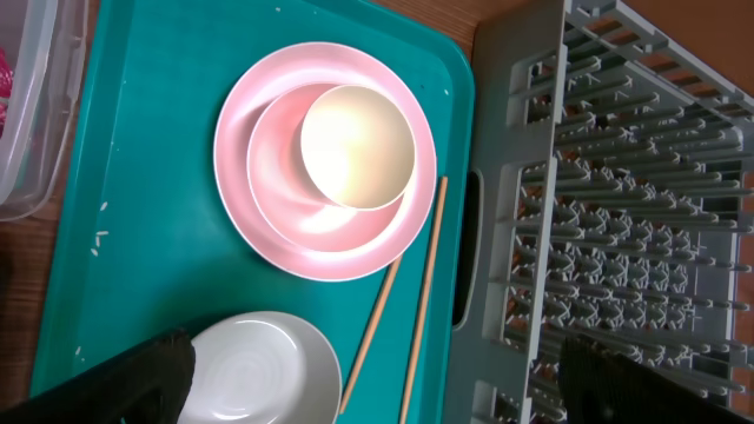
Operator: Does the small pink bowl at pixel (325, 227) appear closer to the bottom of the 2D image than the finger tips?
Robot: Nope.
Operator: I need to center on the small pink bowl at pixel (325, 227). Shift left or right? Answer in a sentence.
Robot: To center on the small pink bowl at pixel (325, 227), the arm must translate left.
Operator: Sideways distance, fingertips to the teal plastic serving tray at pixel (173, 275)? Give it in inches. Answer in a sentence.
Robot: The left-right offset of the teal plastic serving tray at pixel (173, 275) with respect to the end effector is 5.5 in left.
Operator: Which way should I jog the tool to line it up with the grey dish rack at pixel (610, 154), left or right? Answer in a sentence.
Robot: The side of the gripper that the grey dish rack at pixel (610, 154) is on is the right.
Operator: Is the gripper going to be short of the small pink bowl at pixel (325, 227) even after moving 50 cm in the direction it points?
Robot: nope
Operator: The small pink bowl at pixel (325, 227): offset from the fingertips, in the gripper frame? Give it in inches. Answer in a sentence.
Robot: Move the gripper 1.6 in left, 2.8 in down and 7.7 in forward.
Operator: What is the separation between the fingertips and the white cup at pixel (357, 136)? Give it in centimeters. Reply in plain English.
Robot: Straight-line range from the fingertips to the white cup at pixel (357, 136): 16.7 cm.
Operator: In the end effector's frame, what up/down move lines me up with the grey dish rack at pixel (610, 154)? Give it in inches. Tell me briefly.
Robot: It's 2.2 in down in the gripper's frame.
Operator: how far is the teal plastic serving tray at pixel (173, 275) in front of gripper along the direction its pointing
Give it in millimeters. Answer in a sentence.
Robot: Looking down the gripper's axis, the fingertips are behind the teal plastic serving tray at pixel (173, 275) by 146 mm.
